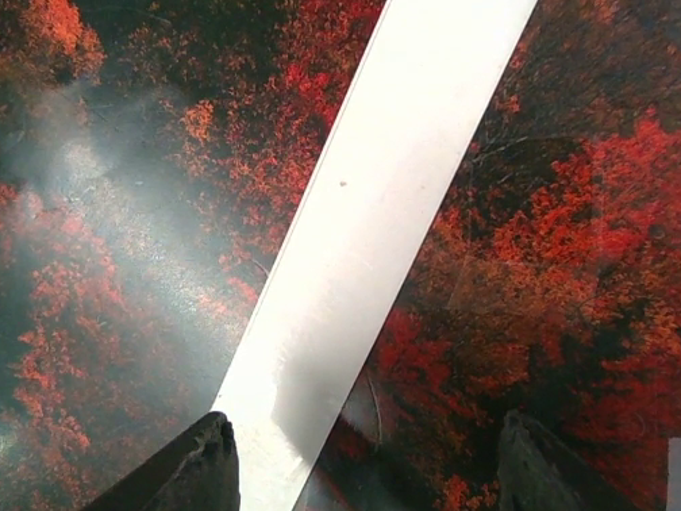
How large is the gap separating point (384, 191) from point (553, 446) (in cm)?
5.2

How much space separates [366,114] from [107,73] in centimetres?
5.9

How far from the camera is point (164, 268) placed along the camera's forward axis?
4.53 inches

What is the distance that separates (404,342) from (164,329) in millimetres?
53

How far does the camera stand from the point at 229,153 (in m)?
0.11

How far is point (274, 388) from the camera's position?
109 mm

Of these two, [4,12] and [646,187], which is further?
[4,12]

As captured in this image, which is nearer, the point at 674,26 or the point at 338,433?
the point at 674,26

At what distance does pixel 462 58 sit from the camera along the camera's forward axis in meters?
0.09

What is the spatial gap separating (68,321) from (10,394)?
0.03m

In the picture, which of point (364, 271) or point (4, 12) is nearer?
point (364, 271)

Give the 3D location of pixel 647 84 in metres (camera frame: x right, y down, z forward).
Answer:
(0.050, -0.028, 0.083)

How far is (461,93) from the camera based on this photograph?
9.3 centimetres

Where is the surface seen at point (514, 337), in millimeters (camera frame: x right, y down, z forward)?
(31, 15, 94)

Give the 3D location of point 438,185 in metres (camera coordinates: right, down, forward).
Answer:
(0.018, -0.013, 0.096)

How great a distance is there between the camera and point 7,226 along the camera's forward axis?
12.8 centimetres

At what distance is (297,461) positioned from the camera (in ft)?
0.36

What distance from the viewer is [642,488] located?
89mm

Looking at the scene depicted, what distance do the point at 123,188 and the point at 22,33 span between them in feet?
0.14

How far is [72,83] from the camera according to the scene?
11.8 cm

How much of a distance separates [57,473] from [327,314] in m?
0.08
